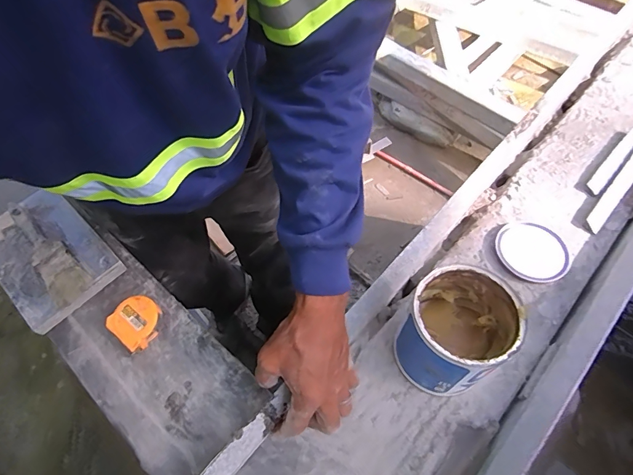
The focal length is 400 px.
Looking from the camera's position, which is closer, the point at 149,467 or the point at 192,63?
the point at 192,63

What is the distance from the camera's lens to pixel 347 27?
0.293 meters

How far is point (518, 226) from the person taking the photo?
583 mm

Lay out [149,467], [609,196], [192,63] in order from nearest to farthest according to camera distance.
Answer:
1. [192,63]
2. [149,467]
3. [609,196]

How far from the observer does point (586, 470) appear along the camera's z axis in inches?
56.56

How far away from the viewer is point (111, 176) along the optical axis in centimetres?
31.4

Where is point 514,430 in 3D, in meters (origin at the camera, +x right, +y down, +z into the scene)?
(0.201, 0.198, 0.426)

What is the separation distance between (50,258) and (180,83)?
0.390m

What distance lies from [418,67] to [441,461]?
72.42 inches

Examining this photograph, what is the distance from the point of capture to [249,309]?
4.164ft

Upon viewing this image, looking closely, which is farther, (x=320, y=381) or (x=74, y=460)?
(x=74, y=460)

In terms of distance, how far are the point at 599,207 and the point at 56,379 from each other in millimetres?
1882

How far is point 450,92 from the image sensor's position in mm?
1846

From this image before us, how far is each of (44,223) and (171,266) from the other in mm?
204

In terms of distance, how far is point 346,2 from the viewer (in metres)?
0.289

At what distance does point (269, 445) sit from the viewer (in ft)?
1.440

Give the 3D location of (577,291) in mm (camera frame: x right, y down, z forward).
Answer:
(329, 68, 534)

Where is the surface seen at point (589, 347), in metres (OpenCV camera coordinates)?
(0.290, 0.118, 0.451)

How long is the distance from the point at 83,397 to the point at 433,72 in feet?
6.803

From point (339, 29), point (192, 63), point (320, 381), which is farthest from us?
point (320, 381)

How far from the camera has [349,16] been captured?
0.291m

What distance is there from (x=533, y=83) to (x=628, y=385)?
1.669m

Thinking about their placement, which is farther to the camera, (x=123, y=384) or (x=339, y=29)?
(x=123, y=384)
